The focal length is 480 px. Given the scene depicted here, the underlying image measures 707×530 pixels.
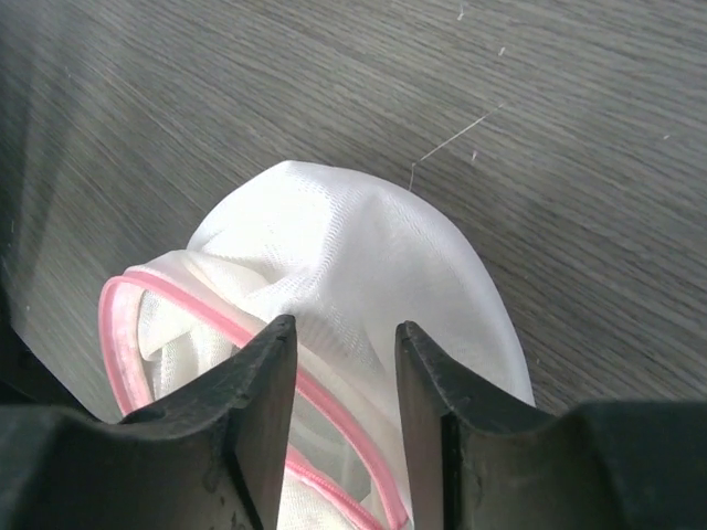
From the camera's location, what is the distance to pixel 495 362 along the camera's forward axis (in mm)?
152

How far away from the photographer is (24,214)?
0.369 meters

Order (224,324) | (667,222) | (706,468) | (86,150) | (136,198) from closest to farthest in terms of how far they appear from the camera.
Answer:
(706,468), (667,222), (224,324), (136,198), (86,150)

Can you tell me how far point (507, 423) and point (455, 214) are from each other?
4.43 inches

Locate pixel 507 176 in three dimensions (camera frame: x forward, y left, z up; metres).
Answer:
(0.163, -0.052, 0.030)

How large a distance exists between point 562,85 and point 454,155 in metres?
0.041

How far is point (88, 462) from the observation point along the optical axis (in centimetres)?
3.9

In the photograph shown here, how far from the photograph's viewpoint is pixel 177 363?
20.1cm

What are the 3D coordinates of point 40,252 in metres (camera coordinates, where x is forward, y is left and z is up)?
(0.360, 0.238, 0.010)

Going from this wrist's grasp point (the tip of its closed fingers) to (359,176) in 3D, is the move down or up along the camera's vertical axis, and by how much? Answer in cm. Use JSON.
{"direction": "up", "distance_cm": 4.9}

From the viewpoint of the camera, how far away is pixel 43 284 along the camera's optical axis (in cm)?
36.1

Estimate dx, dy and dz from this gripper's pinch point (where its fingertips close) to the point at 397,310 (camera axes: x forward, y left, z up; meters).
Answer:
(0.007, -0.017, 0.005)

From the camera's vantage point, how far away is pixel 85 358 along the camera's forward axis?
33.4cm

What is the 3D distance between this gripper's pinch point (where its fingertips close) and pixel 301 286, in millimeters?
20

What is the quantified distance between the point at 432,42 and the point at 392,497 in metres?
0.159

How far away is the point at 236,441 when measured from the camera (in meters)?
0.073

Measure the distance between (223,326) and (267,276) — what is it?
0.022m

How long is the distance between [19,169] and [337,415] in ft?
1.171

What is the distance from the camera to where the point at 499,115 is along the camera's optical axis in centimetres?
16.2

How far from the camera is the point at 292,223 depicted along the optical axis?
15.9 centimetres

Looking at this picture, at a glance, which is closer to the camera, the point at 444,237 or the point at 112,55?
the point at 444,237

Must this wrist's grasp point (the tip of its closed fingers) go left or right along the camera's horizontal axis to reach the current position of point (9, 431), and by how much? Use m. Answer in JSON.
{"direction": "left", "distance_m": 0.022}

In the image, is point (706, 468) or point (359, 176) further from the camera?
point (359, 176)

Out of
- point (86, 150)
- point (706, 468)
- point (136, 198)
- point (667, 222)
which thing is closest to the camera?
point (706, 468)

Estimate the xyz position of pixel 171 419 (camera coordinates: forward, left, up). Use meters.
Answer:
(0.071, 0.027, -0.023)

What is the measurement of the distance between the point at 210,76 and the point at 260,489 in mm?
211

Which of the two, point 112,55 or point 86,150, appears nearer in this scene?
point 112,55
